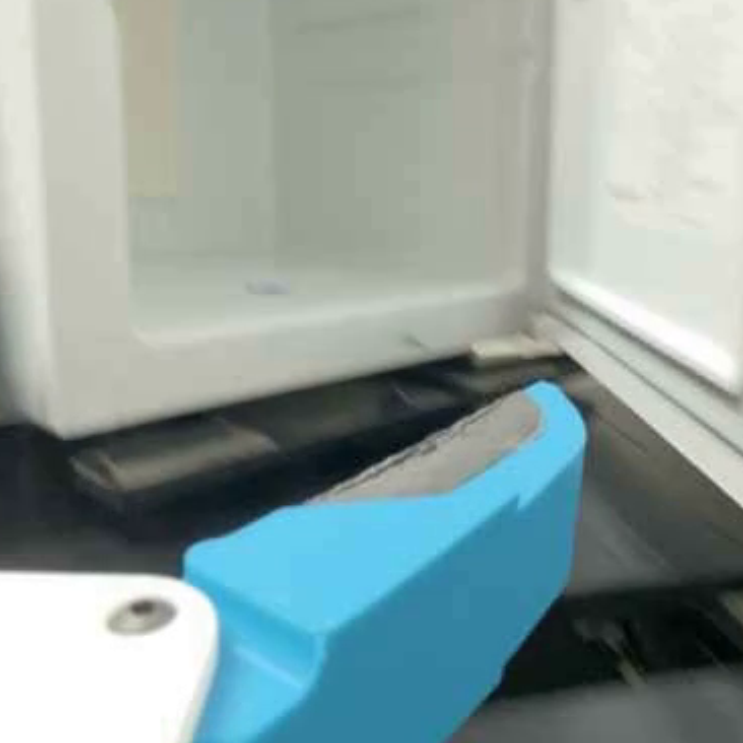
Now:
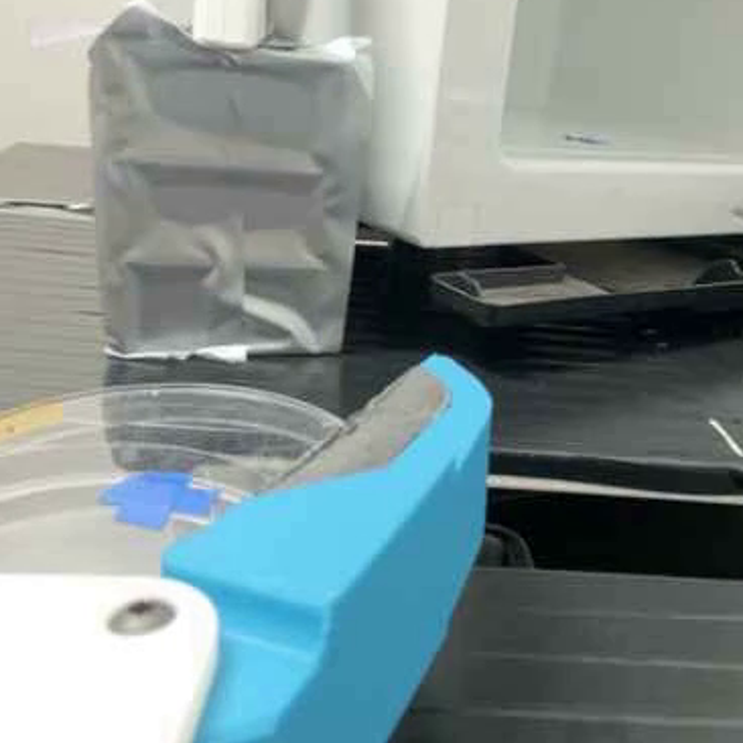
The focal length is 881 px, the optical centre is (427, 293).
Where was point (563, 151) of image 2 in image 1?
[224, 311]
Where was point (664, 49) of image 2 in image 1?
[359, 190]
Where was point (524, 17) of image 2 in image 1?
[236, 168]
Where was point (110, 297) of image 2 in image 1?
out of view
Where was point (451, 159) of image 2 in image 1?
[78, 346]
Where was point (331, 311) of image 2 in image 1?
out of view
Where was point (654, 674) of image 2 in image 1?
out of view
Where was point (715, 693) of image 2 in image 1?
out of view
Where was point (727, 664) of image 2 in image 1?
out of view
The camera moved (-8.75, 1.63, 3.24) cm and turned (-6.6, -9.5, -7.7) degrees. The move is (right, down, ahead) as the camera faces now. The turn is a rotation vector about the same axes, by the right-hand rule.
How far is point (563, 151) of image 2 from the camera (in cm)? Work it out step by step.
In image 1: (224, 311)
Lens distortion: small
Without the rotation = (224, 311) rotated by (6.6, 9.5, 7.7) degrees = (379, 193)
Disparity in x = 379 - 563 = -184 px
Pixels from centre = 379 - 427 = -48 px
Depth = (focal length × move right - pixels from centre × move ahead) / disparity = (881 × (-8.75) - (-48) × 3.24) / (-184) = (-7708.75 - (-155.52)) / (-184) = -7553.23 / (-184) = 41.1 cm
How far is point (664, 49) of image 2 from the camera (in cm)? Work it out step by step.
In image 1: (359, 190)
Lens distortion: small
Without the rotation = (359, 190) rotated by (6.6, 9.5, 7.7) degrees = (527, 86)
Disparity in x = 527 - 664 = -137 px
Pixels from centre = 527 - 427 = 100 px
Depth = (focal length × move right - pixels from centre × move ahead) / disparity = (881 × (-8.75) - 100 × 3.24) / (-137) = (-7708.75 - 324) / (-137) = -8032.75 / (-137) = 58.6 cm
